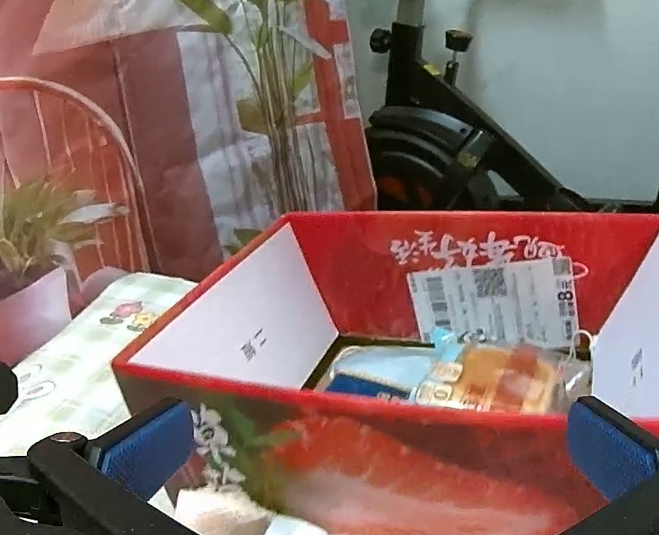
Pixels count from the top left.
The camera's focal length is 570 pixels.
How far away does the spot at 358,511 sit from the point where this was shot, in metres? About 0.265 metres.
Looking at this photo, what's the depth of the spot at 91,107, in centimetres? About 67.4 centimetres.
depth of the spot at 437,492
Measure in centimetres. About 23.9 centimetres.
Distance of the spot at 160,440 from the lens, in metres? About 0.112 metres.
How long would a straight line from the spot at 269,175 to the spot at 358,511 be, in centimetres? About 74.2 centimetres.
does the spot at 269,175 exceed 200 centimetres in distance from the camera No.
